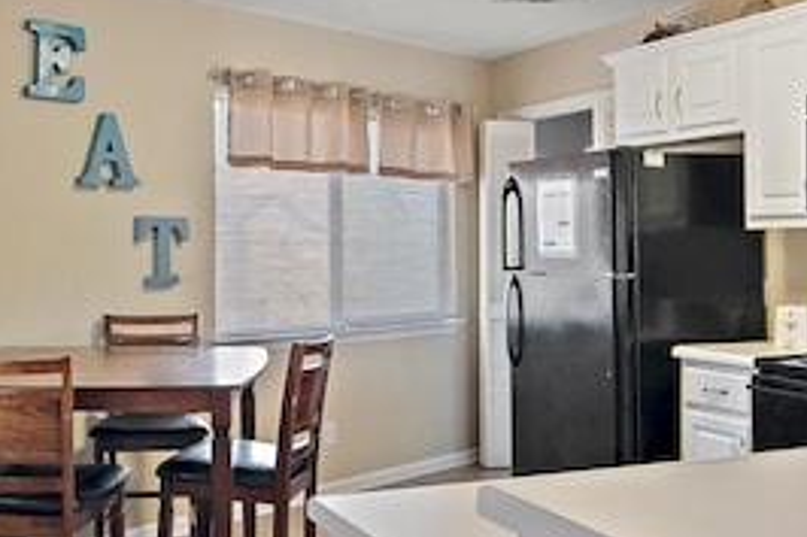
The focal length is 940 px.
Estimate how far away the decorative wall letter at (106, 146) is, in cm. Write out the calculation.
Edge pixels: (106, 111), (106, 189)
Real size ~ 33.0 cm
Size in the image = 189 - 111 = 78 px
Depth = focal length * real size / size in the image = 940 * 33.0 / 78 = 397.7 cm
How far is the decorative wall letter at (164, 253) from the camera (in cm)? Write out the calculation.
Edge pixels: (161, 215), (161, 291)
Real size ~ 33.2 cm
Size in the image = 291 - 215 = 76 px
Depth = focal length * real size / size in the image = 940 * 33.2 / 76 = 410.6 cm
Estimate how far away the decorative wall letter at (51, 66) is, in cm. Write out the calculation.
Edge pixels: (55, 20), (55, 103)
Real size ~ 33.5 cm
Size in the image = 103 - 20 = 83 px
Depth = focal length * real size / size in the image = 940 * 33.5 / 83 = 379.4 cm
